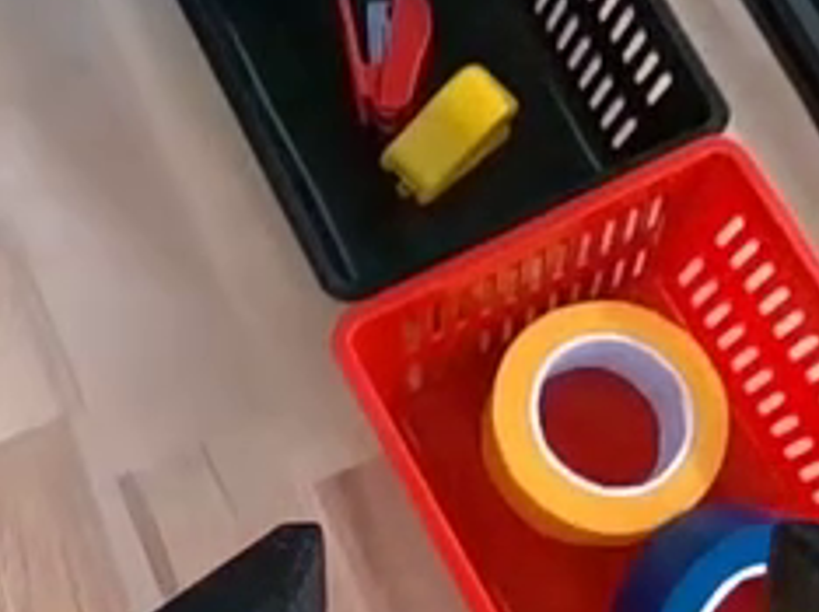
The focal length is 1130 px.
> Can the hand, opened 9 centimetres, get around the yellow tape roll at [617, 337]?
yes
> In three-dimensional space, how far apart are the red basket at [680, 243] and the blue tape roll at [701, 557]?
9.0 centimetres
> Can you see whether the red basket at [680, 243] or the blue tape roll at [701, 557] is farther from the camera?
the red basket
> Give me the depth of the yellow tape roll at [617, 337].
29.4 centimetres
